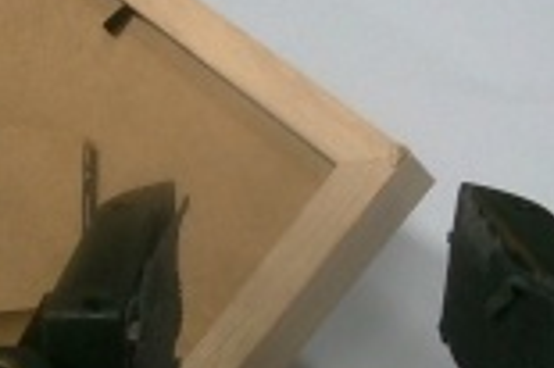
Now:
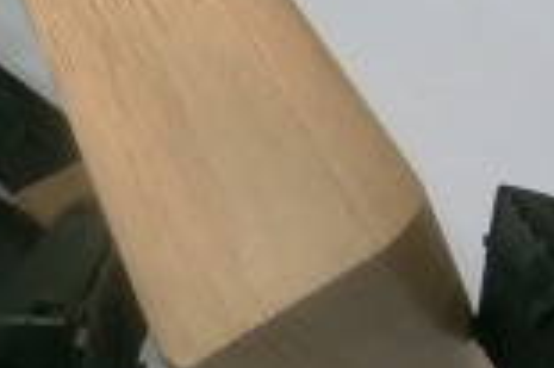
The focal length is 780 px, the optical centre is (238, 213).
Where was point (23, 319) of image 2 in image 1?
on the gripper
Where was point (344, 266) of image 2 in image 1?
moved
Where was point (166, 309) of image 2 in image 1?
moved
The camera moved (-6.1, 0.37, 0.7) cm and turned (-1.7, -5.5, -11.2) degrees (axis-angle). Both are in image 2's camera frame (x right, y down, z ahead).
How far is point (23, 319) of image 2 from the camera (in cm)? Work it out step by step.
In image 1: it moves with the camera, so can't triangulate
Depth ≈ 7.0 cm
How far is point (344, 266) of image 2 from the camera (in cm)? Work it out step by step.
In image 1: it moved, so can't triangulate
Depth ≈ 7.0 cm
